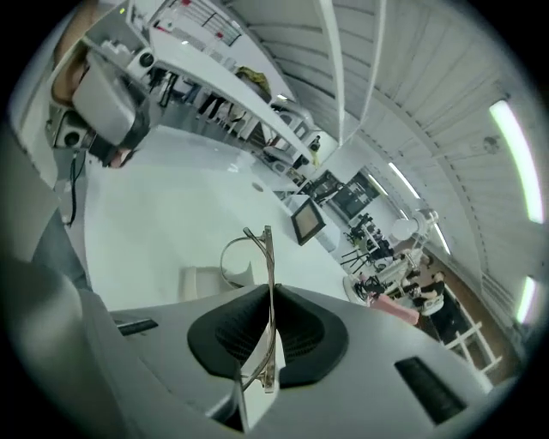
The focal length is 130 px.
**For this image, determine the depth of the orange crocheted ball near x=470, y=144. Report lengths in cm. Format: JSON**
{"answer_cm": null}

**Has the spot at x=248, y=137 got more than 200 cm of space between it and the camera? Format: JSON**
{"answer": true}

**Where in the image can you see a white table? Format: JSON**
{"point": [163, 224]}

